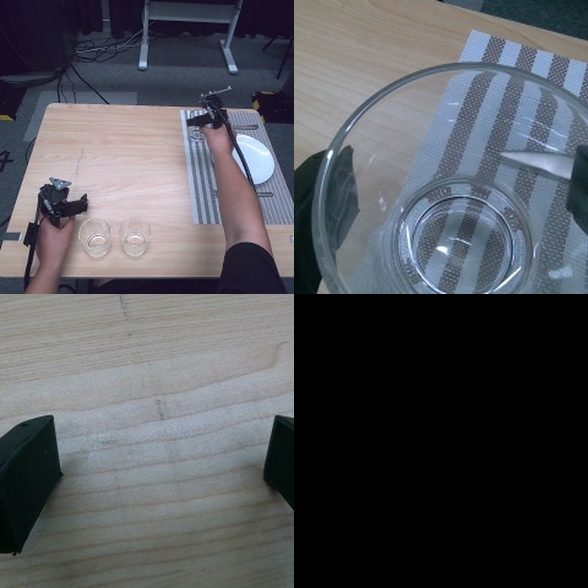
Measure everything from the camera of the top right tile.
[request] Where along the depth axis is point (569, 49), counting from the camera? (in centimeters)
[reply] 21.0 centimeters
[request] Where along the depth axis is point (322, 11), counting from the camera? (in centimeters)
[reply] 22.9 centimeters
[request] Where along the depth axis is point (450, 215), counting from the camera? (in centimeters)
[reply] 16.3 centimeters
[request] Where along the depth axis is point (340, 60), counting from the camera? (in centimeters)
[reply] 21.2 centimeters
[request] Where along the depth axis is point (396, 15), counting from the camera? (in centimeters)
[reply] 22.5 centimeters
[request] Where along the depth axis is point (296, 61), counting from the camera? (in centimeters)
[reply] 21.2 centimeters
